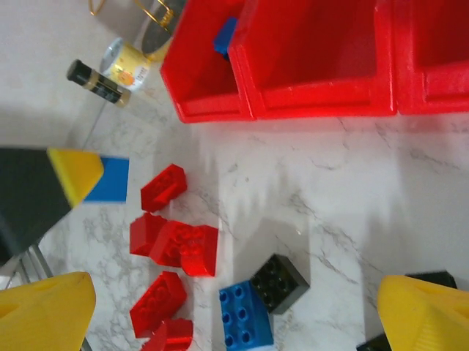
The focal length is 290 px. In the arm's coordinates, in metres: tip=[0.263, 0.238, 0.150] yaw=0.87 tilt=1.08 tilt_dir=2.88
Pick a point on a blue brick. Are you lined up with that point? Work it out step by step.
Blue brick: pixel (245, 316)
Going straight down, the gripper lands at: (368, 311)
Offset right in the image ≈ -0.085 m
Offset up in the image ≈ -0.001 m
Image right, in the arm's axes = (cos(yaw), sin(yaw)) = (cos(0.87), sin(0.87)) = (0.645, 0.764)
Image up, in the arm's axes = (-sin(yaw), cos(yaw)) = (-0.764, 0.645)
Move = offset right · image right + offset up · image up = -0.085 · (0.645, 0.764) + (-0.001) · (-0.764, 0.645) = (-0.054, -0.066) m
Target = tip + move = (0.263, 0.238) + (-0.054, -0.066) = (0.209, 0.172) m
Length of the move = √((-0.054)² + (-0.066)²) = 0.085 m
Lined up (within 0.02 m)? 0.085 ≥ 0.02, so no
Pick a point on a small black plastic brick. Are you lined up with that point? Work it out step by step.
Small black plastic brick: pixel (279, 284)
Going straight down, the gripper lands at: (368, 311)
Offset right in the image ≈ -0.052 m
Offset up in the image ≈ 0.018 m
Image right, in the arm's axes = (cos(yaw), sin(yaw)) = (cos(0.87), sin(0.87)) = (0.645, 0.764)
Image up, in the arm's axes = (-sin(yaw), cos(yaw)) = (-0.764, 0.645)
Move = offset right · image right + offset up · image up = -0.052 · (0.645, 0.764) + 0.018 · (-0.764, 0.645) = (-0.047, -0.028) m
Target = tip + move = (0.263, 0.238) + (-0.047, -0.028) = (0.216, 0.210) m
Length of the move = √((-0.047)² + (-0.028)²) = 0.055 m
Lined up (within 0.02 m)? 0.055 ≥ 0.02, so no
